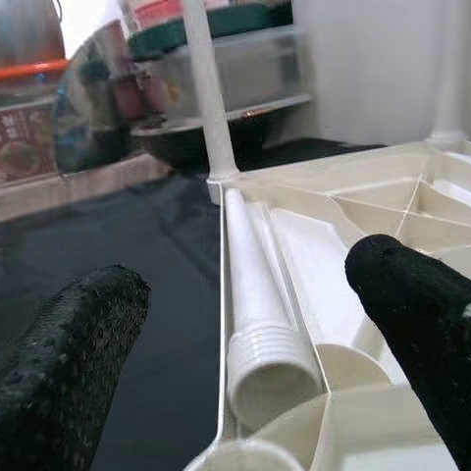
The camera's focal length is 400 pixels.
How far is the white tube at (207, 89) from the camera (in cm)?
55.7
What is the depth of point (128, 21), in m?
1.120
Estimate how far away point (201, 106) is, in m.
0.549
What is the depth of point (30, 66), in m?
0.935
